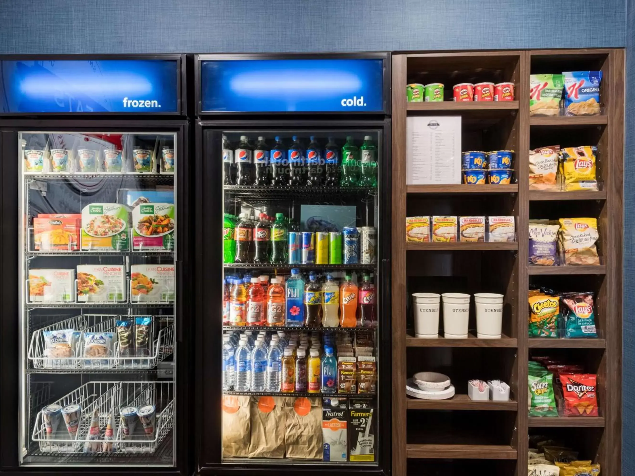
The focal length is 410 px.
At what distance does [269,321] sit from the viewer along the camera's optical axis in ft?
6.97

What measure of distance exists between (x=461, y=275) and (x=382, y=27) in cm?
144

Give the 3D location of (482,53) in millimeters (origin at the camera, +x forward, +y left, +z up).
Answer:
(2041, -816, 911)

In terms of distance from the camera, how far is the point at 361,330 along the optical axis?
207cm

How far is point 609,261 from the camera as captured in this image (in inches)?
80.2

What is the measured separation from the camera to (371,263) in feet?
6.78

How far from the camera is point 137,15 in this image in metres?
2.05

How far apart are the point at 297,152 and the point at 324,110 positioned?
0.90 ft

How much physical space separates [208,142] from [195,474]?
162 cm

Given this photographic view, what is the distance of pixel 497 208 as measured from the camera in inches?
91.3

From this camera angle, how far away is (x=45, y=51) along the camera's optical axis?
203 cm

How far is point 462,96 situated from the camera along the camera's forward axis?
6.96ft

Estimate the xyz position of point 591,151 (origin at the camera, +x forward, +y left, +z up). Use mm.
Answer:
(2092, -1378, 434)

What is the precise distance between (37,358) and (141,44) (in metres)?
1.66

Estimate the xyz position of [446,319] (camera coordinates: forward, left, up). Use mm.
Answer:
(2111, -658, -420)

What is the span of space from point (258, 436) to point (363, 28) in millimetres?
2155

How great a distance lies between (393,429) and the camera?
203 centimetres

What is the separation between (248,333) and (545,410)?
5.18 feet
